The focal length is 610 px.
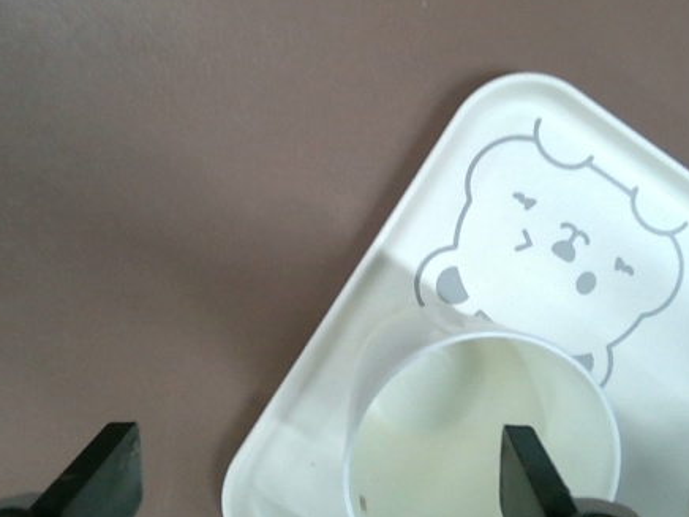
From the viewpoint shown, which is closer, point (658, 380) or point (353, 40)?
point (353, 40)

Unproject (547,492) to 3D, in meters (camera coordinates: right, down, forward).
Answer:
(0.039, 0.045, 0.120)

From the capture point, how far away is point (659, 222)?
0.811 feet

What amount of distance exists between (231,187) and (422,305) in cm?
8.8

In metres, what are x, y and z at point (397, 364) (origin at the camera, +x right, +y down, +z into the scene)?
(0.017, 0.033, 0.192)

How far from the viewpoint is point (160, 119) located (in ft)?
0.760

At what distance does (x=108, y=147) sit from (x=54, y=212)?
0.105 feet

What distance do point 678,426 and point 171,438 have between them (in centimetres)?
21.1

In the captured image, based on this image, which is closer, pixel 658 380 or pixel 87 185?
pixel 87 185

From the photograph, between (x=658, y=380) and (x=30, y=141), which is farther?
(x=658, y=380)

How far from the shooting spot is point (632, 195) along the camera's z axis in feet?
0.803

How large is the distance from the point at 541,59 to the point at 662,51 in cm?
5.2

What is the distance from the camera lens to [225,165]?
0.772ft

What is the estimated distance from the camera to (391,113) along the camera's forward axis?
0.779 feet

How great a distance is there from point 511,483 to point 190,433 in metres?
0.146

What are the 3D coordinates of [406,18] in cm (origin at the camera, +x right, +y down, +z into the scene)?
(2.4, -9.4, 23.4)

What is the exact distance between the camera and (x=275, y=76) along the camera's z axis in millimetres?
233

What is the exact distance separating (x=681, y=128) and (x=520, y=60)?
0.244 feet

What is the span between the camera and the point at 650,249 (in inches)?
9.78

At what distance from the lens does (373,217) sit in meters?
0.242

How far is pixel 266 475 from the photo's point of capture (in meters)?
0.242
